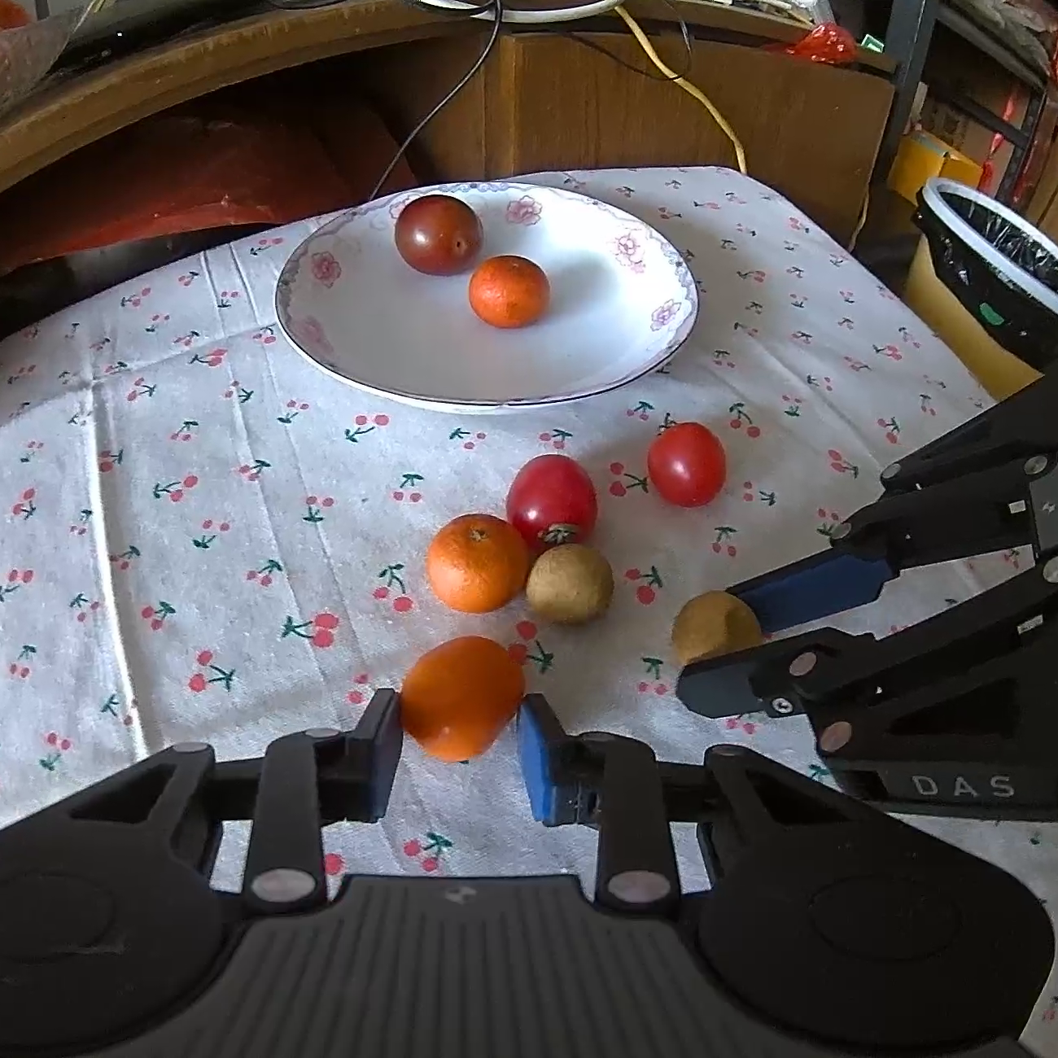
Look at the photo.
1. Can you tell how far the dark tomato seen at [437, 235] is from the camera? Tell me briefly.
From the lens, the dark tomato seen at [437, 235] is about 0.25 metres away.
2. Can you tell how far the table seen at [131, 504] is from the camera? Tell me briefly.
From the lens, the table seen at [131, 504] is about 0.21 metres away.
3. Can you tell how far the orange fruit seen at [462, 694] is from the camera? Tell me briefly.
From the lens, the orange fruit seen at [462, 694] is about 0.14 metres away.
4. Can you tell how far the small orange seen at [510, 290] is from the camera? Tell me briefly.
From the lens, the small orange seen at [510, 290] is about 0.23 metres away.
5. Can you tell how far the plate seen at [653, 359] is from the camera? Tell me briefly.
From the lens, the plate seen at [653, 359] is about 0.21 metres away.
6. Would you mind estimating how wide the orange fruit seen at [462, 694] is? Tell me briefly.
The width of the orange fruit seen at [462, 694] is 0.03 metres.
